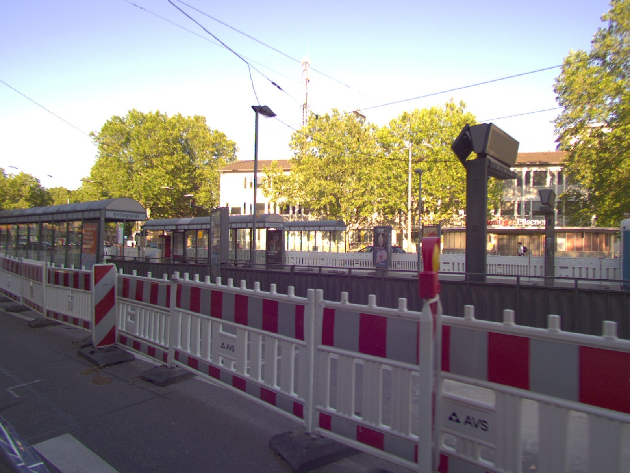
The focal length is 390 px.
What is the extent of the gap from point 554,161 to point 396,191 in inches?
880

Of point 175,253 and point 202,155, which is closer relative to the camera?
point 175,253

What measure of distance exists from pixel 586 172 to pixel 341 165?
21.2 m

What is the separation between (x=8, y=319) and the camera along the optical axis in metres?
7.53

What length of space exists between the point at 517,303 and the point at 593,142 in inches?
1059

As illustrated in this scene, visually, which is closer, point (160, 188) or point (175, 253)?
point (175, 253)

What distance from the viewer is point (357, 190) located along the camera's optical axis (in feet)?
150

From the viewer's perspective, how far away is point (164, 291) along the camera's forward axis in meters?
11.6

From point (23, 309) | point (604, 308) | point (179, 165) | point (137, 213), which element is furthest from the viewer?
point (179, 165)

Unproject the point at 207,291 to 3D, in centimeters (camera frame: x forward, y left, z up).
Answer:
(1078, 296, -147)

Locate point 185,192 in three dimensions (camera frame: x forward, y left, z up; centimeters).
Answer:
(6489, 2149, 697)

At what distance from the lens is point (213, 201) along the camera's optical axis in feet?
221

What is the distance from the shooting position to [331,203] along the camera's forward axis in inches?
1860

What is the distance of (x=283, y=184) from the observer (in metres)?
44.2

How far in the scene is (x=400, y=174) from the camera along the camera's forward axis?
40179 mm

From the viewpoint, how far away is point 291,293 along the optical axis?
8.06m

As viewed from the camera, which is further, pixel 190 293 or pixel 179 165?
pixel 179 165

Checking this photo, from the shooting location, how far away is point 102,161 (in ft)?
189

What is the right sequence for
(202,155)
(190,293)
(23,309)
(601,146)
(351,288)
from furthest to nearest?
(202,155)
(601,146)
(190,293)
(23,309)
(351,288)

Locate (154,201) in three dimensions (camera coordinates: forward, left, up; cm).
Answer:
(6029, 2459, 526)

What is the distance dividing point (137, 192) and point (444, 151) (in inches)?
1619

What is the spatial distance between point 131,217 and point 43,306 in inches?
302

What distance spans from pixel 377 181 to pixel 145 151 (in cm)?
3379
